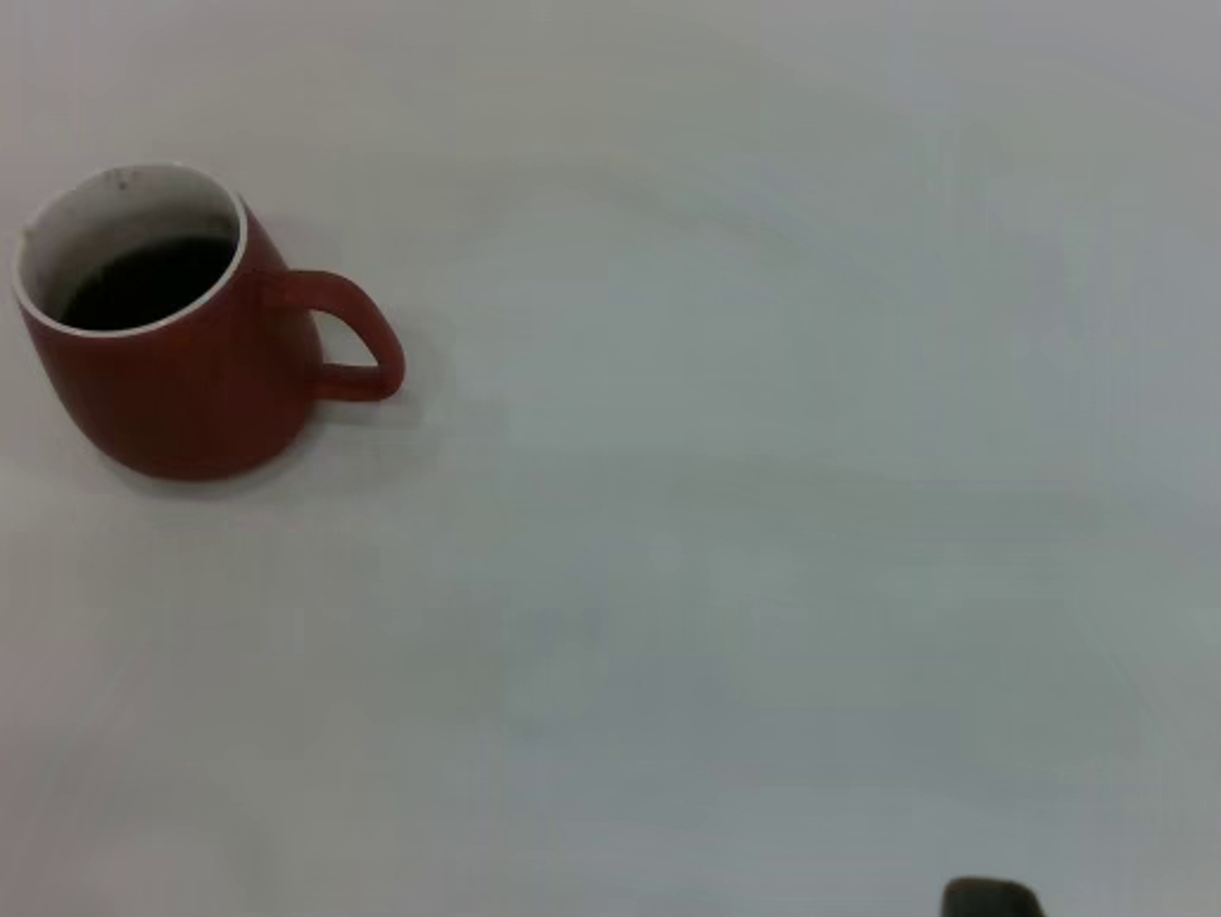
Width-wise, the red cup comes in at 0.089 m.
